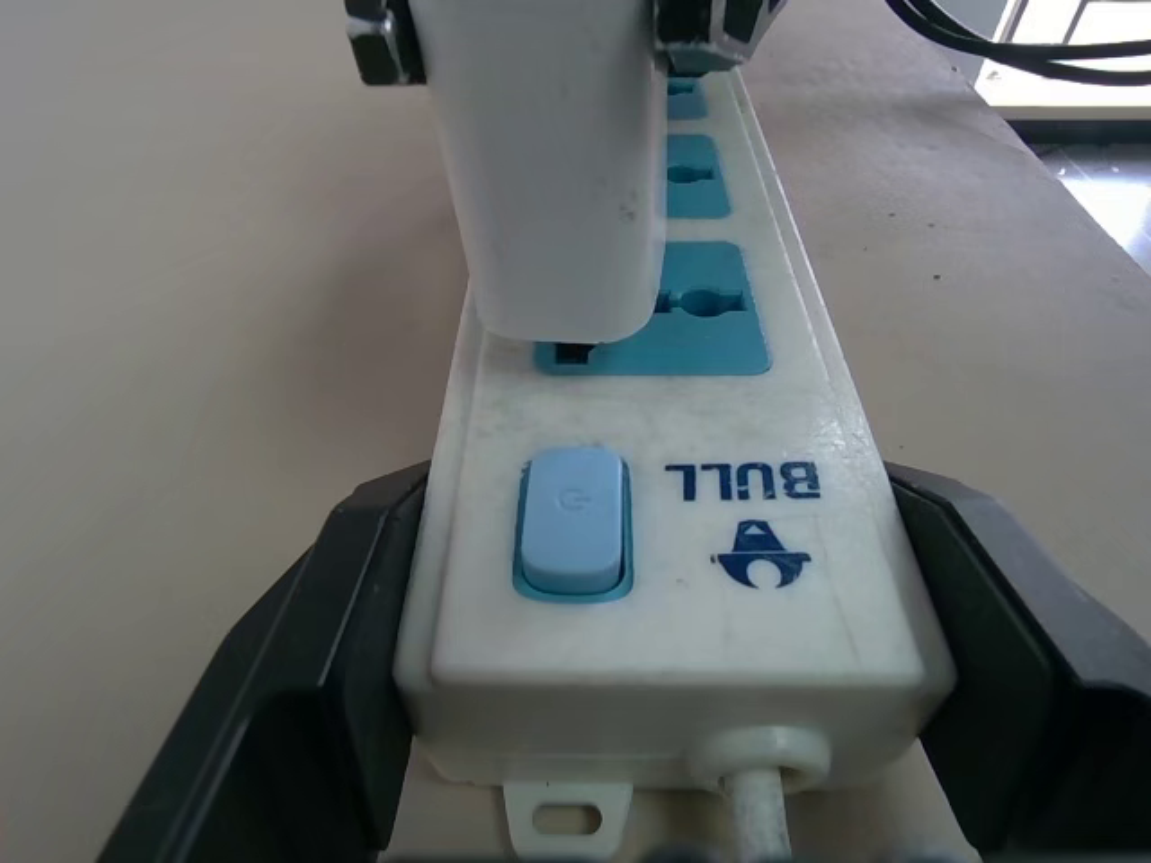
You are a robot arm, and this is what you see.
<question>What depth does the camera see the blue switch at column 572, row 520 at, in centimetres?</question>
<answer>7.6 cm.</answer>
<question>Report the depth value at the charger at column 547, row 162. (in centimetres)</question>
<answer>7.4 cm.</answer>
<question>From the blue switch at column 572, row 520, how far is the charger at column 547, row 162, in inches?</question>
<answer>1.5 in.</answer>
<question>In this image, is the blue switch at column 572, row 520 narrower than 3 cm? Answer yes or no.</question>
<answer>Yes.</answer>
